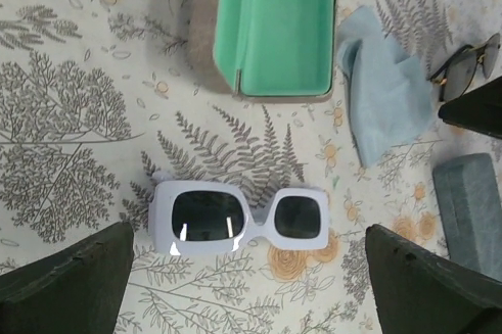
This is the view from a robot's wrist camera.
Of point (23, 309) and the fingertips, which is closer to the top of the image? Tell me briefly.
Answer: The fingertips are nearer the top of the image than point (23, 309).
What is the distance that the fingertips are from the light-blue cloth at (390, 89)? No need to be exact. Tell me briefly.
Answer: From the fingertips, the distance to the light-blue cloth at (390, 89) comes to 0.29 meters.
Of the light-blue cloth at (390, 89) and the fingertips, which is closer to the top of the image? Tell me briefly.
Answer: The light-blue cloth at (390, 89) is nearer the top of the image than the fingertips.
